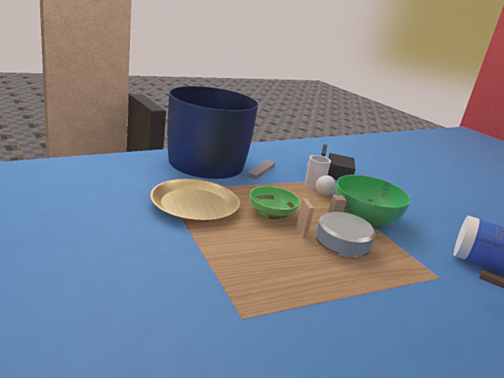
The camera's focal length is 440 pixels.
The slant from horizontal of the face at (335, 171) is 90°.
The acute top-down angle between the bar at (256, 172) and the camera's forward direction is 22°.
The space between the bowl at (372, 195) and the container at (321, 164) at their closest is 51 millimeters.
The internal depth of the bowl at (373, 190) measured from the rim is 44 millimeters.
